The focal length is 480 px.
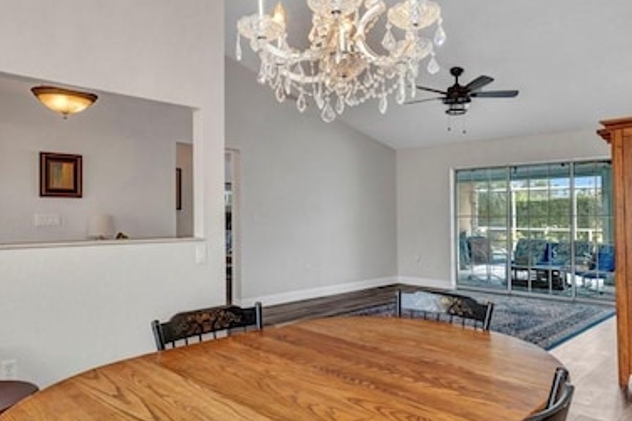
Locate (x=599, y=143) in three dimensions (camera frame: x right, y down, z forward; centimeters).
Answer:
(376, -88, 647)

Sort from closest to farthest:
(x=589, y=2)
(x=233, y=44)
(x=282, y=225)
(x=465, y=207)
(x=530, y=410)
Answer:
(x=530, y=410)
(x=589, y=2)
(x=233, y=44)
(x=282, y=225)
(x=465, y=207)

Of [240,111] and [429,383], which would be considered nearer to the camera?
[429,383]

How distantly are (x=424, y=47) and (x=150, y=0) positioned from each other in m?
1.73

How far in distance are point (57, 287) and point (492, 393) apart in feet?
7.36

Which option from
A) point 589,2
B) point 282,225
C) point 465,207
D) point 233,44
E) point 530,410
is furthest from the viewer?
point 465,207

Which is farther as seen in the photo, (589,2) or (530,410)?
(589,2)

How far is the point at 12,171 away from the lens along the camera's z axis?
4136 mm

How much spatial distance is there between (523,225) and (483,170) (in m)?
1.04

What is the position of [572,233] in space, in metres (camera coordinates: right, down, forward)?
(3.63, 0.34, 6.84)

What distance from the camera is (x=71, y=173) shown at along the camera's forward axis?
442cm

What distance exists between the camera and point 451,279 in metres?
7.82

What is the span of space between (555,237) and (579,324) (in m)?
2.11

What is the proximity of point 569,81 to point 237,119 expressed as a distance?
3772 mm

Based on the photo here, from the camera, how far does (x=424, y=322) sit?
204cm

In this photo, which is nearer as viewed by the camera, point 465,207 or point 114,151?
point 114,151

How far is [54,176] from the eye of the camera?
4326 millimetres

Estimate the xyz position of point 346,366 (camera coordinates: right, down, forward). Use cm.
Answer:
(9, 48, 147)

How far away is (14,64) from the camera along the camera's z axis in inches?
95.0

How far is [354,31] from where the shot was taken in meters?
2.35

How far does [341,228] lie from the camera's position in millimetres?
7355

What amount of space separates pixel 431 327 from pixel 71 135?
386 centimetres

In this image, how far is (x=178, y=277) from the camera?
3046 mm
